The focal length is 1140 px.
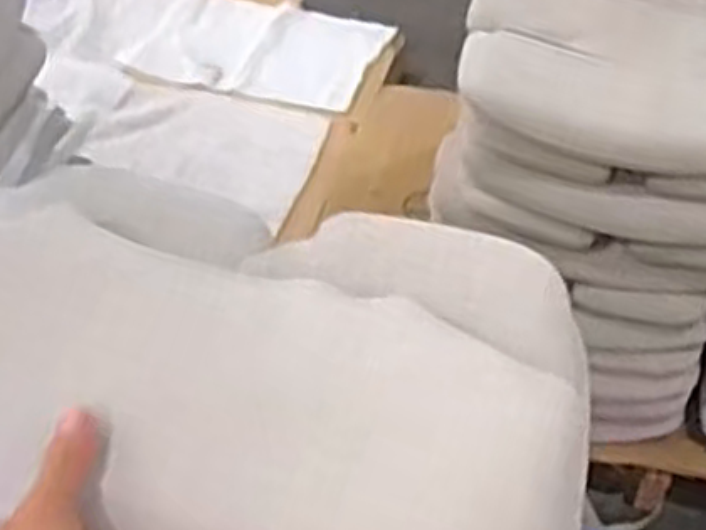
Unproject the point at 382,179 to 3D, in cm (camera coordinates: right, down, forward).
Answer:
(6.2, -18.0, 239.7)

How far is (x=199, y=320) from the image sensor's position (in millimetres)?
677

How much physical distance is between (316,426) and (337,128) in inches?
77.61

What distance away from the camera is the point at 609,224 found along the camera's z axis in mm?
1599

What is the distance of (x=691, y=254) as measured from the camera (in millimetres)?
1587

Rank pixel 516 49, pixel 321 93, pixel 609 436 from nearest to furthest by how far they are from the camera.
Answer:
1. pixel 516 49
2. pixel 609 436
3. pixel 321 93

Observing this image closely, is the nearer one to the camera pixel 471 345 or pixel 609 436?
pixel 471 345

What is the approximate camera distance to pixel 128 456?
1.928 feet

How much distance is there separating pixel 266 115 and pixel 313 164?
9.02 inches

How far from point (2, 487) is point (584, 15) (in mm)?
1349

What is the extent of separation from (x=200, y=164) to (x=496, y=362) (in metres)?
1.846

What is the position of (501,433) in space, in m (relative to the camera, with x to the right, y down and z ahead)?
(0.082, 0.092, 0.623)

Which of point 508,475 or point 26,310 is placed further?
point 26,310

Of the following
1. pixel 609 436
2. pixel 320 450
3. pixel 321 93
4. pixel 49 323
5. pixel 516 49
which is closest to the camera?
pixel 320 450

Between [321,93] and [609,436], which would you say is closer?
[609,436]

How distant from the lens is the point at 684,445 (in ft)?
6.056

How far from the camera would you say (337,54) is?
8.864 feet

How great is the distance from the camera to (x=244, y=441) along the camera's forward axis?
1.975 feet

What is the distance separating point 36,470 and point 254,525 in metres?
0.114

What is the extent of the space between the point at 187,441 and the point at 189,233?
0.949ft

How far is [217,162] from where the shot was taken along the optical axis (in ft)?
8.051

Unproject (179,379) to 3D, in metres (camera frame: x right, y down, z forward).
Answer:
(-0.095, 0.063, 0.629)

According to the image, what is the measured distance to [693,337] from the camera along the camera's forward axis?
5.495ft
